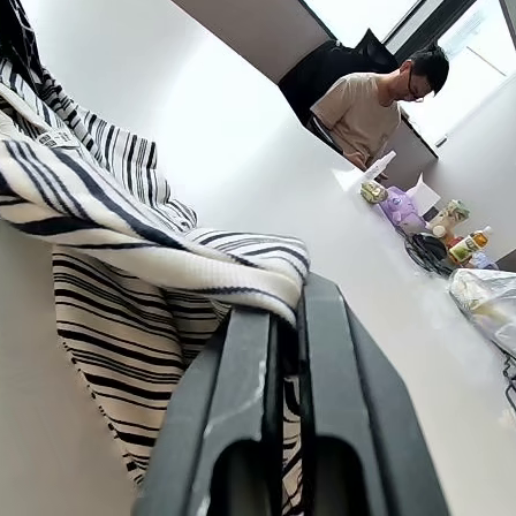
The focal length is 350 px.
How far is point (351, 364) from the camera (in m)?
0.07
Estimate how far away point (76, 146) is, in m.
0.22
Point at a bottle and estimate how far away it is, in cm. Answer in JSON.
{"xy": [471, 244], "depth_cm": 111.9}
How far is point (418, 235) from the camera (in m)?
0.99
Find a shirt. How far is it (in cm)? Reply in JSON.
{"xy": [361, 124], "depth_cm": 170.2}
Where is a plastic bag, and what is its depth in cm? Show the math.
Position in the image: (494, 297)
Opposite edges: (502, 348), (509, 274)
Apparent span = sqrt((509 - 502)^2 + (348 - 274)^2) = 74 px
Actual span: about 17.5 cm
Depth = focal length * actual span / apparent span = 350 * 17.5 / 74 = 82.8 cm
